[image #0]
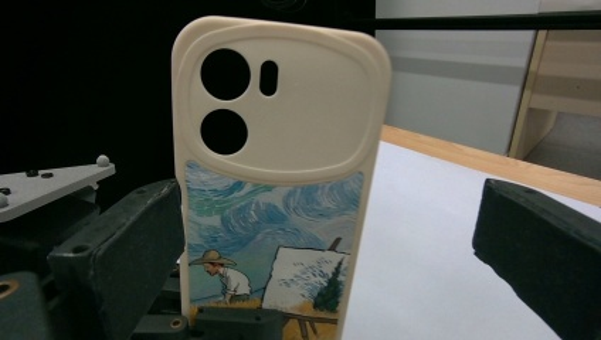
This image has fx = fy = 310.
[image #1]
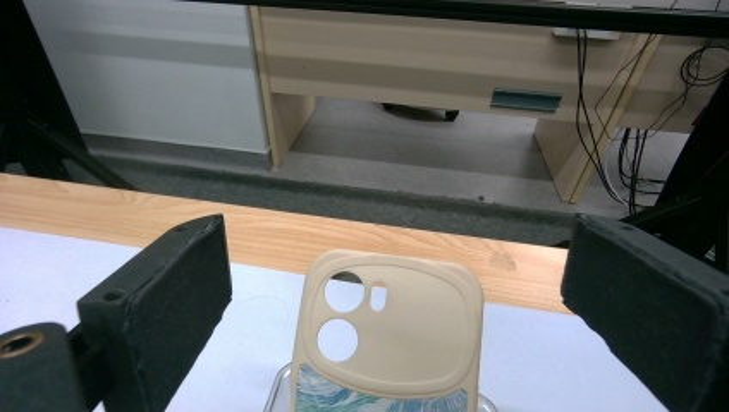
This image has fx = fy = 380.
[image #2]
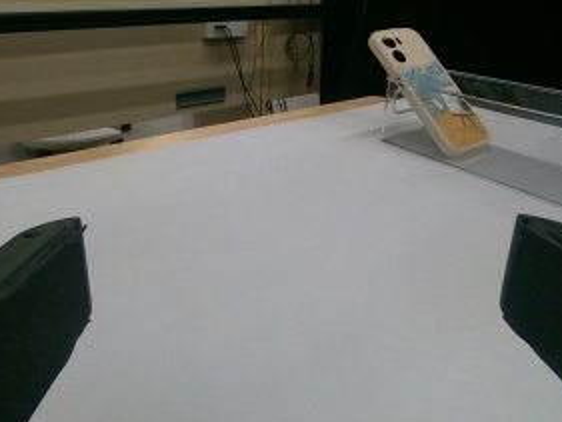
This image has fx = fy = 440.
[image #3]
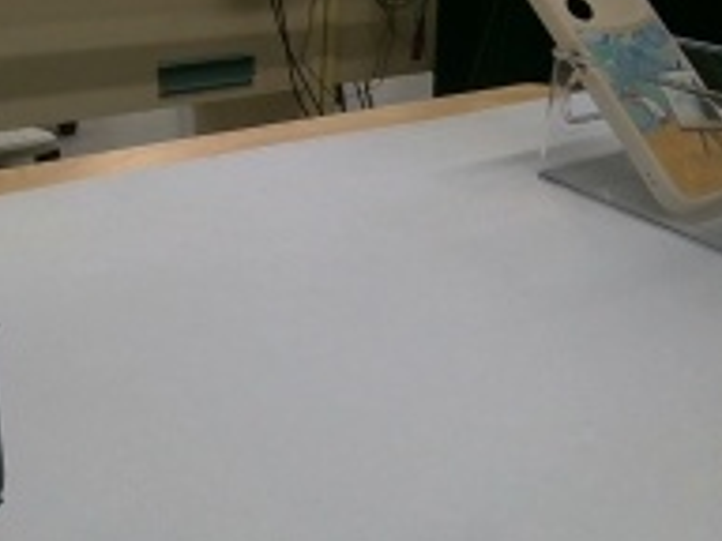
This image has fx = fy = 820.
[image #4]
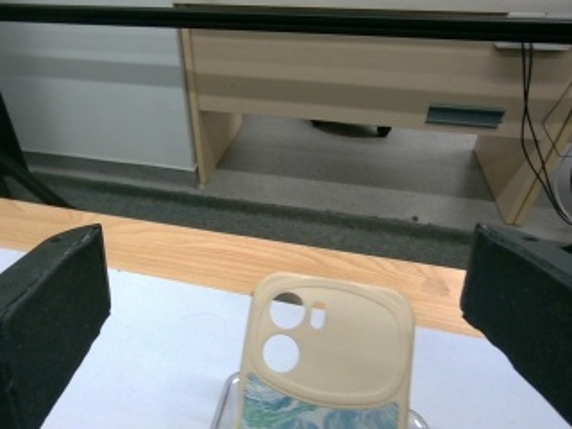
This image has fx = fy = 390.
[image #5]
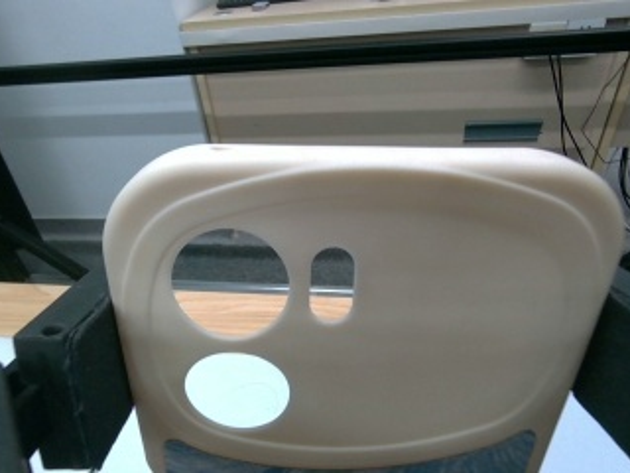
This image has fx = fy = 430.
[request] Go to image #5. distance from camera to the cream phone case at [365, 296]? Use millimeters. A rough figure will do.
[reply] 68 millimeters
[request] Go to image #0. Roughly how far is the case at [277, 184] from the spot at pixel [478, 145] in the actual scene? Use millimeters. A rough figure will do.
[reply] 1610 millimeters
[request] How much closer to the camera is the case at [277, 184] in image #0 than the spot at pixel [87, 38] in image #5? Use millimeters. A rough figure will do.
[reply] 1097 millimeters
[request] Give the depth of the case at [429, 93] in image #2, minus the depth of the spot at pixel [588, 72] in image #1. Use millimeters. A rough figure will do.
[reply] -640 millimeters
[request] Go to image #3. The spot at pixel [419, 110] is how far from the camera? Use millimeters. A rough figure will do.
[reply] 620 millimeters
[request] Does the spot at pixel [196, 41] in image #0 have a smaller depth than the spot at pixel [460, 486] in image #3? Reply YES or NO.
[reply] YES
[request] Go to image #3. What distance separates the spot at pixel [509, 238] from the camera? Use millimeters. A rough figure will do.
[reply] 413 millimeters
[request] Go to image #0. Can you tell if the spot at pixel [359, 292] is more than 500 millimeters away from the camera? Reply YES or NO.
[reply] NO
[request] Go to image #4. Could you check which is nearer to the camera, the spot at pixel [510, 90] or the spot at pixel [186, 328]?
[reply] The spot at pixel [186, 328]
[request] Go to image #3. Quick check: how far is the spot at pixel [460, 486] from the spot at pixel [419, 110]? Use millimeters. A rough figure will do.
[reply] 417 millimeters
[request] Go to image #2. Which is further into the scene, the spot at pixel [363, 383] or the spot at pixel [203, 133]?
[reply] The spot at pixel [203, 133]
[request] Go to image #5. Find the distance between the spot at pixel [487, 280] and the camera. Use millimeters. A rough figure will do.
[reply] 67 millimeters
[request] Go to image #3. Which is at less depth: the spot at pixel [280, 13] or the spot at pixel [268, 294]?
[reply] The spot at pixel [268, 294]
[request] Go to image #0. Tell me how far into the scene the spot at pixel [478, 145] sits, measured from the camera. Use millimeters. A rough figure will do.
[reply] 1476 millimeters
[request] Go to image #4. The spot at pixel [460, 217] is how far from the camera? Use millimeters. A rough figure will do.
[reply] 1505 millimeters
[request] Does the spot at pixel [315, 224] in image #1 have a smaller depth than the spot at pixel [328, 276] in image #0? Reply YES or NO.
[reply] NO
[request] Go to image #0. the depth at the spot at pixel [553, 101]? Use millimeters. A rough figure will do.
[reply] 1200 millimeters
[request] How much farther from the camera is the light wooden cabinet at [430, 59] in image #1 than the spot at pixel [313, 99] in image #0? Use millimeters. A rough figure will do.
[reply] 1075 millimeters
